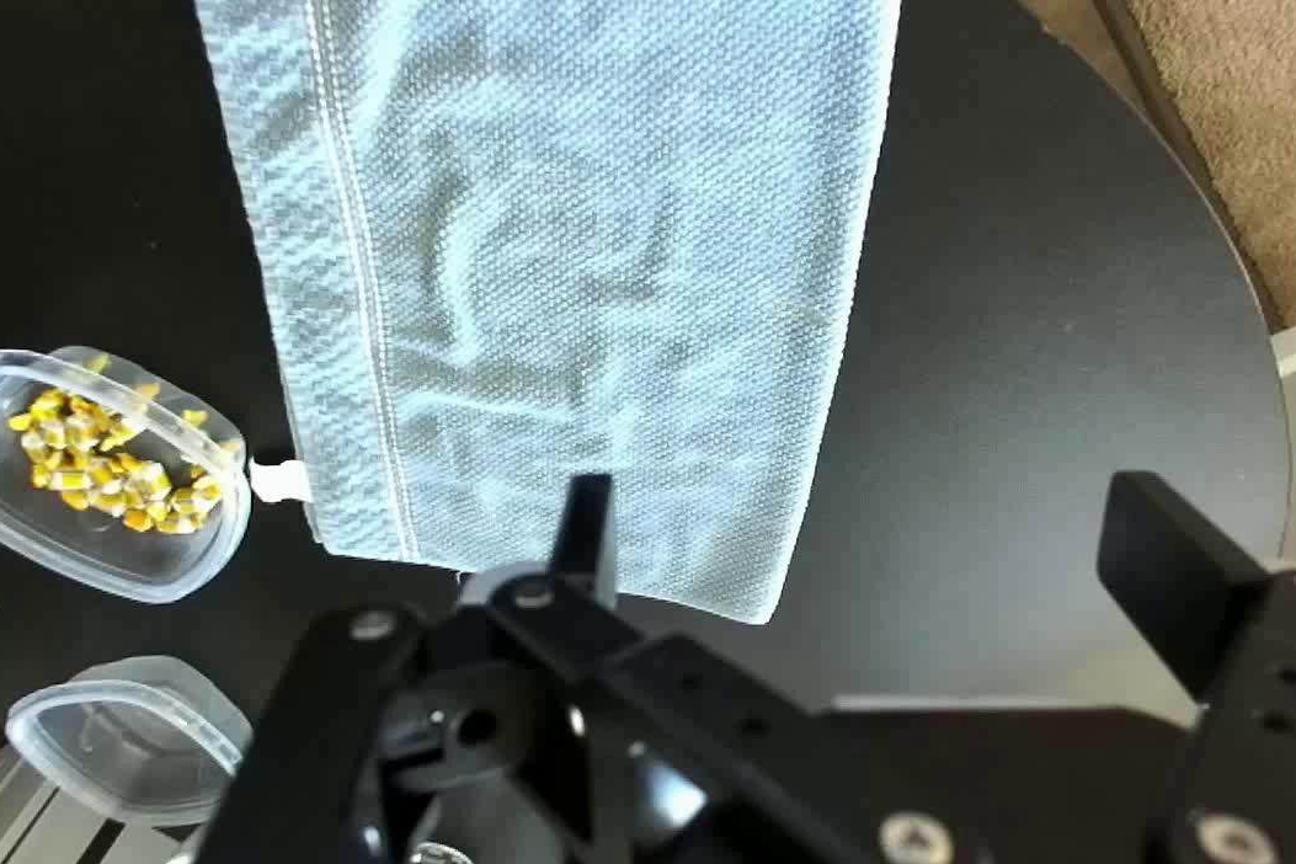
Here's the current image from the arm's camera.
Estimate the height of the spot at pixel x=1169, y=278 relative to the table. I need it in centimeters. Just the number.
0.0
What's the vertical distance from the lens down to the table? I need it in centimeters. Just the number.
45.6
